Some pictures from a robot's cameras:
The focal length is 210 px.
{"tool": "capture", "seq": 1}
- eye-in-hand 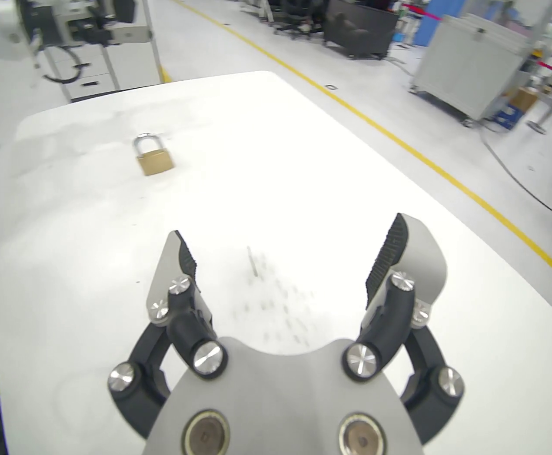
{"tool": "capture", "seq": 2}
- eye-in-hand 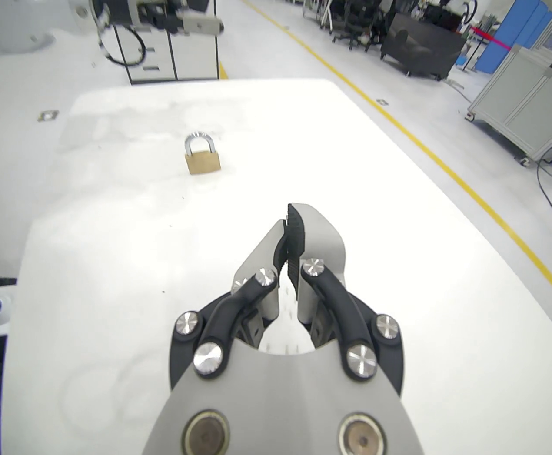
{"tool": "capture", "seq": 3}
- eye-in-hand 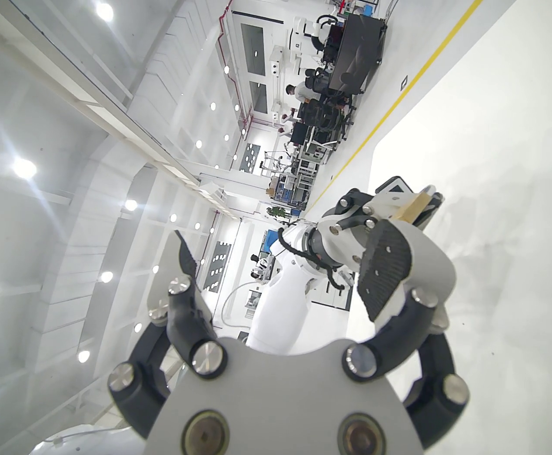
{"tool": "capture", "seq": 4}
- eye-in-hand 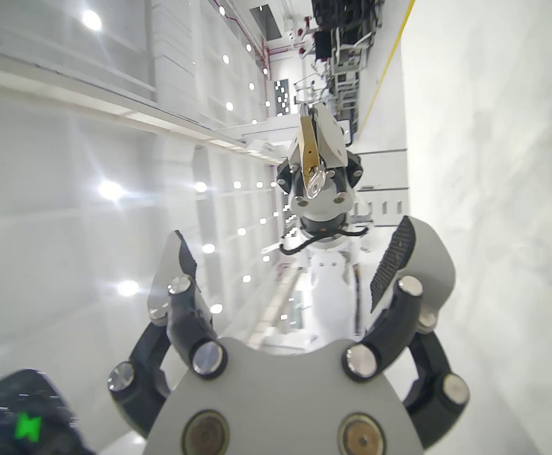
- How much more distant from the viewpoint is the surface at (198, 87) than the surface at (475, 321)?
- Around 337.7cm
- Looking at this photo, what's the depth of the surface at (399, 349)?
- Around 6.1cm
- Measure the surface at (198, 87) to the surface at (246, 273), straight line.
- Around 419.2cm
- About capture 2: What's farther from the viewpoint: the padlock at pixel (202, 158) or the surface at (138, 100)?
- The surface at (138, 100)
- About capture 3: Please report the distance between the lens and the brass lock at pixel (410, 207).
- Around 13.9cm
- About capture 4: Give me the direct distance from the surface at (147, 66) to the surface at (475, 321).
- Around 423.6cm
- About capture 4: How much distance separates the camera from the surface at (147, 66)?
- Around 286.5cm
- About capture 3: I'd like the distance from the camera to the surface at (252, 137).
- Around 596.4cm
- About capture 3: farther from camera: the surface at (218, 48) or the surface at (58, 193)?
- The surface at (218, 48)
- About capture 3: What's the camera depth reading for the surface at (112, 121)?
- Around 241.8cm
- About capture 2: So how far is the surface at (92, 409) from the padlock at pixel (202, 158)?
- Around 28.3cm
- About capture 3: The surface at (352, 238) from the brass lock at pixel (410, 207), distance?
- Around 7.2cm
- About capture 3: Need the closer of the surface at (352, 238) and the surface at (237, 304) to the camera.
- The surface at (352, 238)
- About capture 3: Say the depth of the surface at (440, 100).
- Around 35.3cm
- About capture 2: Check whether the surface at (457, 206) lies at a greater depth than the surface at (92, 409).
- Yes
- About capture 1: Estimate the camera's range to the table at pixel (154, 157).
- Around 30.0cm
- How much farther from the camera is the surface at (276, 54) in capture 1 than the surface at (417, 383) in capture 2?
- 252.3cm
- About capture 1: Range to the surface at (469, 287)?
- Around 25.5cm
